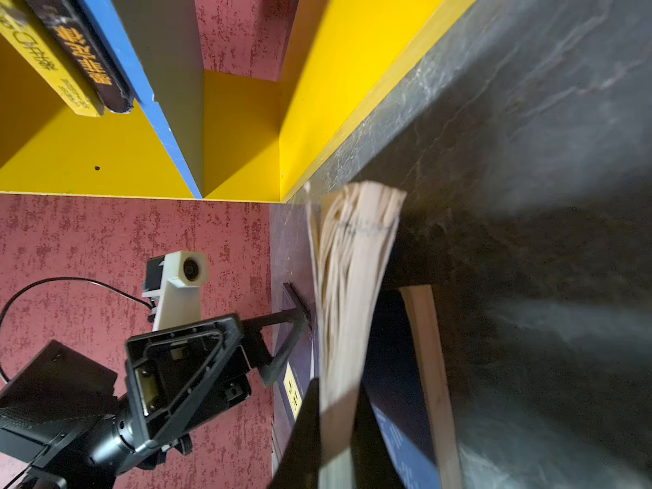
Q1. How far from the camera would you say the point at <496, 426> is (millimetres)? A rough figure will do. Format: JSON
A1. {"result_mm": 100}

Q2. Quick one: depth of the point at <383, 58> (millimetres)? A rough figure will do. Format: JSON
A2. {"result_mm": 147}

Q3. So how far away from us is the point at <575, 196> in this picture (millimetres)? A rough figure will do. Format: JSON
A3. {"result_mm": 75}

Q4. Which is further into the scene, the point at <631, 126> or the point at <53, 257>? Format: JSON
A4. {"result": "point at <53, 257>"}

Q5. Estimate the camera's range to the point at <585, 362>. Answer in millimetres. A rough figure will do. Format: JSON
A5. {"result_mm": 74}

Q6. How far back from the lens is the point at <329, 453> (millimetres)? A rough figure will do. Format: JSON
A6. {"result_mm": 71}

